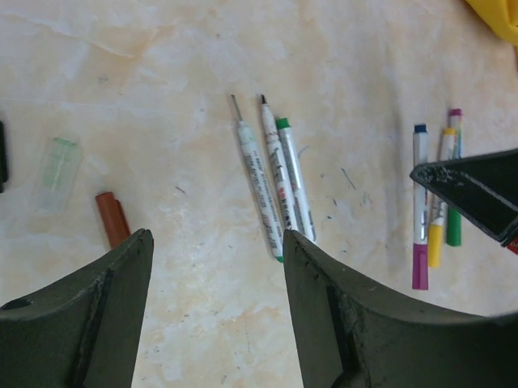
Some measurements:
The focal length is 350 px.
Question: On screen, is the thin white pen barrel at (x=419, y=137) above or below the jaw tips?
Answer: The thin white pen barrel at (x=419, y=137) appears above the jaw tips in the picture.

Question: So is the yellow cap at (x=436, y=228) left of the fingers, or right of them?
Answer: Looks like right.

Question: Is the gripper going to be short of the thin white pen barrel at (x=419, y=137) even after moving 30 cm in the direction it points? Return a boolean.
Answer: False

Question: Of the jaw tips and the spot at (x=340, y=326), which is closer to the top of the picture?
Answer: The jaw tips are nearer the top of the picture than the spot at (x=340, y=326).

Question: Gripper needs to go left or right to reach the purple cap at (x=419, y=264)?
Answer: That's right.

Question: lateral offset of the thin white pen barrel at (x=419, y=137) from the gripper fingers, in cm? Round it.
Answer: Something like 17 cm right.

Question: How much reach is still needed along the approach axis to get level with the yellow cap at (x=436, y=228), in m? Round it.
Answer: 0.11 m more.

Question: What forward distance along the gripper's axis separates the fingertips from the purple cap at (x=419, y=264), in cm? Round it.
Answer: 8 cm or so.

